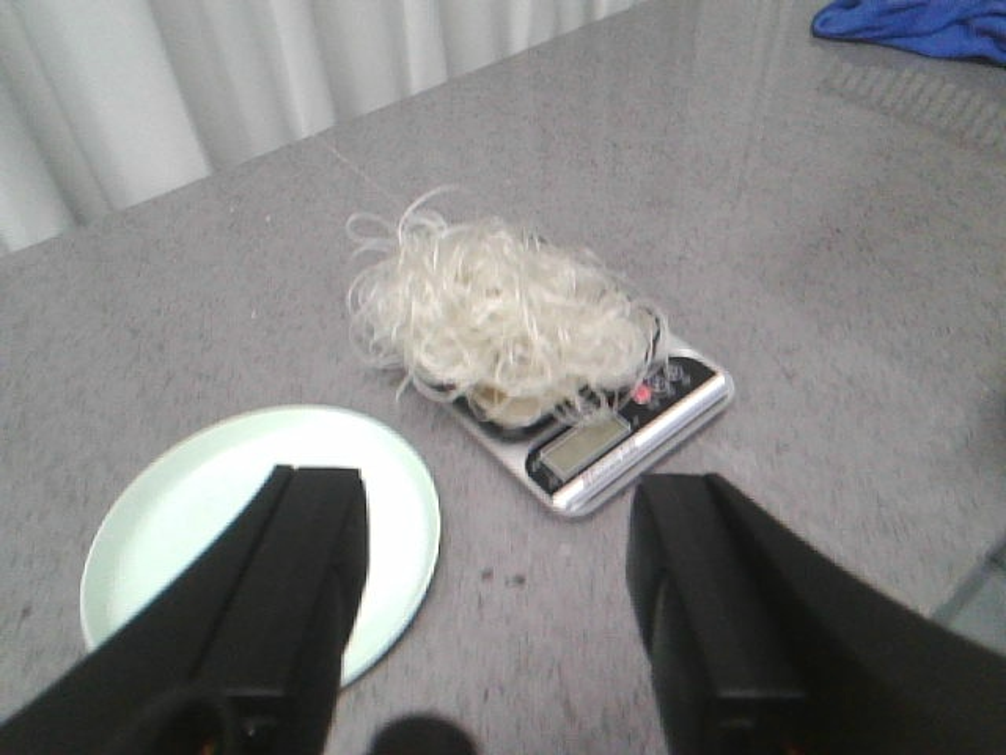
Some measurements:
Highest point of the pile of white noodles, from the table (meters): 0.112
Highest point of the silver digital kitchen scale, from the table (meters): 0.023
